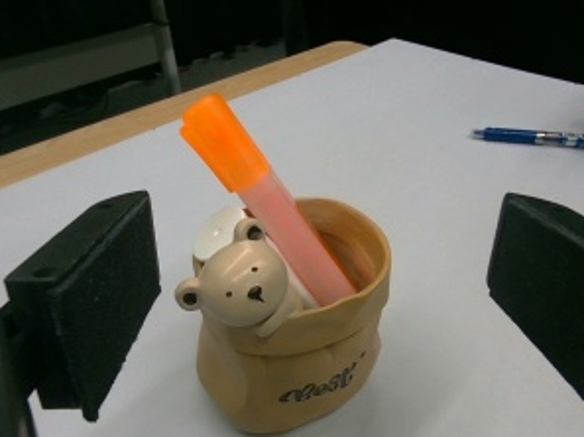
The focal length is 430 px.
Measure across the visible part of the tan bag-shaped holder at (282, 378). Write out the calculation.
Real size ~ 10.0 cm
Edges: (229, 418), (379, 230)
Size in pixels = sqrt((379 - 229)**2 + (418 - 230)**2) = 241 px
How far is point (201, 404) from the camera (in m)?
0.203
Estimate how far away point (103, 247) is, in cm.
7.9
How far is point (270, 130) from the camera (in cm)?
41.1
